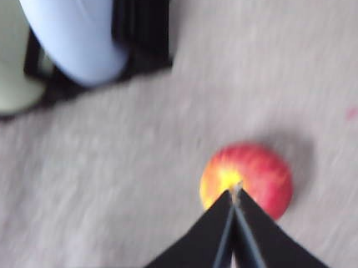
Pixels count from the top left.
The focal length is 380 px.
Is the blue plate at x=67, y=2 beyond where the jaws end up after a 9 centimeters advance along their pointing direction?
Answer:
Yes
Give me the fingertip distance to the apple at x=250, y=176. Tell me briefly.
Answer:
15.5 centimeters, roughly.
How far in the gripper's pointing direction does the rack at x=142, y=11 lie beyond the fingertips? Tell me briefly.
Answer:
Roughly 32.7 centimeters ahead of the tips.
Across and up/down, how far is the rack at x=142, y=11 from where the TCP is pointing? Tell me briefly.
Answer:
Just 10.5 centimeters left and 4.0 centimeters up.
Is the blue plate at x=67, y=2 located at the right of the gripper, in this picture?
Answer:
No
